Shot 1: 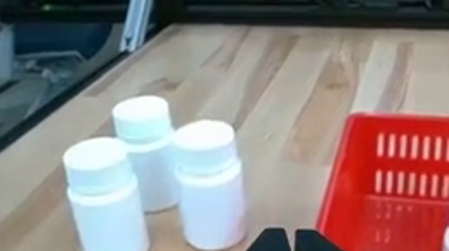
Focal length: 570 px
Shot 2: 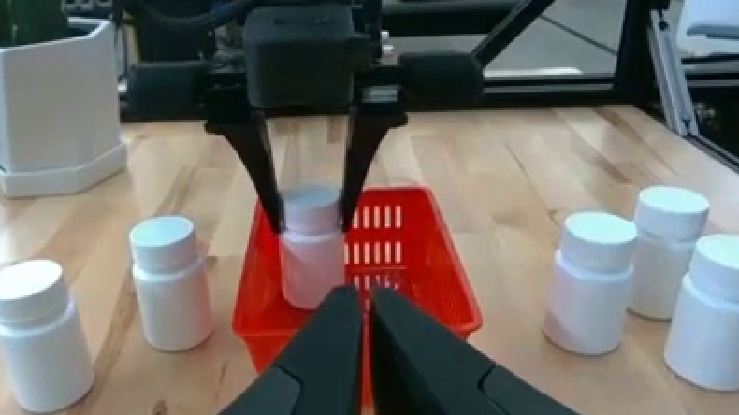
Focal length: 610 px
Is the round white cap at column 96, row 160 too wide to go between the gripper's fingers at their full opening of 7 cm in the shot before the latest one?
no
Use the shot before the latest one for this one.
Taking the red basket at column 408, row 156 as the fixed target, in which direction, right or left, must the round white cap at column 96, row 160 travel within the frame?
right
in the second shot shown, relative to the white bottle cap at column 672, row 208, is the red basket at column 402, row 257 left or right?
left
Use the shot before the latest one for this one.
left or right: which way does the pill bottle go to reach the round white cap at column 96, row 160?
left
